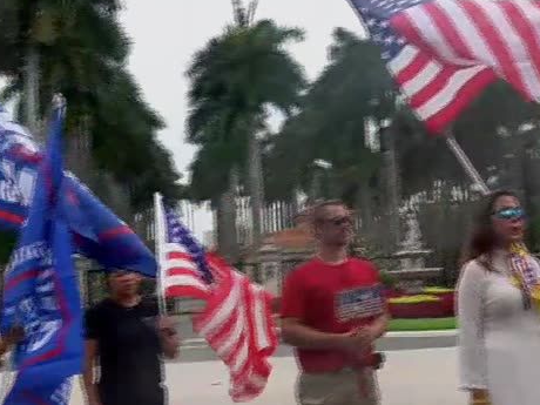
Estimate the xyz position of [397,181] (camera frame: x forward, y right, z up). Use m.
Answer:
(57.69, 6.40, 1.06)

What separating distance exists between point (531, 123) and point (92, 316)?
144ft

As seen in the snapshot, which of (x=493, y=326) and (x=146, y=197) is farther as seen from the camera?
(x=146, y=197)

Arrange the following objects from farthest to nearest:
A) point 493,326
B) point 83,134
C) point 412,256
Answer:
point 412,256
point 83,134
point 493,326

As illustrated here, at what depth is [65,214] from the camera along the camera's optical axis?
242 inches

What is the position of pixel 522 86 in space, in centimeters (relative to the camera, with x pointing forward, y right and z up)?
(567, 126, 58)

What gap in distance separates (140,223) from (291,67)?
12259 millimetres

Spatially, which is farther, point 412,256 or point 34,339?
point 412,256

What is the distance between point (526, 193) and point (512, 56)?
46.6 metres

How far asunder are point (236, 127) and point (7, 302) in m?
50.5

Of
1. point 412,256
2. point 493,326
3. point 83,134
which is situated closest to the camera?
point 493,326

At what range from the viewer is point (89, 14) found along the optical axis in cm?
4244

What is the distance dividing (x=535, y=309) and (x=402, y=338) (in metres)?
19.6

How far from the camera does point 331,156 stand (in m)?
57.1

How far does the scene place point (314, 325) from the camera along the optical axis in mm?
6018

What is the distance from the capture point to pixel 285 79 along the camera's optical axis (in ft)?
180

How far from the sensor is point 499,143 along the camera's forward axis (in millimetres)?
49304

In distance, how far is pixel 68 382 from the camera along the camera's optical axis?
599 centimetres

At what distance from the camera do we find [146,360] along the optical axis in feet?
21.9

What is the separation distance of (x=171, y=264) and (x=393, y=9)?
3024mm

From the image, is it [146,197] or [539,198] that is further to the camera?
[146,197]

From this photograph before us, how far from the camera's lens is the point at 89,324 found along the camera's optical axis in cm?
670

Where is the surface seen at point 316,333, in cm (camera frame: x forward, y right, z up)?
(595, 24, -68)
